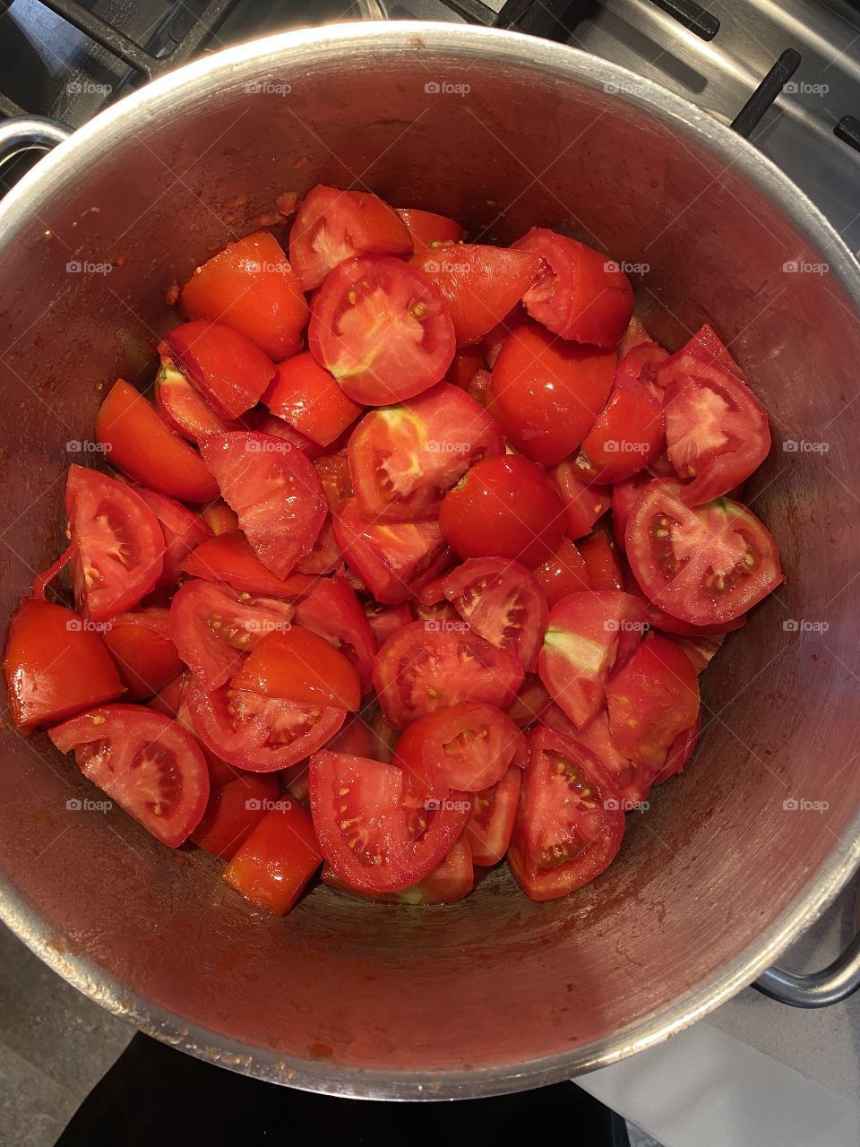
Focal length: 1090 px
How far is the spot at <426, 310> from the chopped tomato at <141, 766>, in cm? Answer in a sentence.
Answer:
Taking depth into account, the spot at <426, 310> and the chopped tomato at <141, 766> are 20.2 cm apart.
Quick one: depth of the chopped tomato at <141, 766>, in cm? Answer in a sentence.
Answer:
In this image, the depth of the chopped tomato at <141, 766> is roughly 40.4 cm.
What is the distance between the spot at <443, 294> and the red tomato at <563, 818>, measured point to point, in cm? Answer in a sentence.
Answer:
A string stretched from the spot at <443, 294> to the red tomato at <563, 818> would measure 20.7 cm.
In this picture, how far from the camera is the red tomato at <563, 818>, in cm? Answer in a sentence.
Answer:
The z-distance from the camera to the red tomato at <563, 818> is 41.7 cm.
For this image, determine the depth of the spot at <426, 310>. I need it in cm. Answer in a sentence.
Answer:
The spot at <426, 310> is at a depth of 41.2 cm.
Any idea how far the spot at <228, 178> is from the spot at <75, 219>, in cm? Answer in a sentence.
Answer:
The spot at <75, 219> lies at a distance from the spot at <228, 178> of about 6.0 cm.
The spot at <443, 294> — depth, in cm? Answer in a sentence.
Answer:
The range from the camera to the spot at <443, 294> is 42.0 cm.
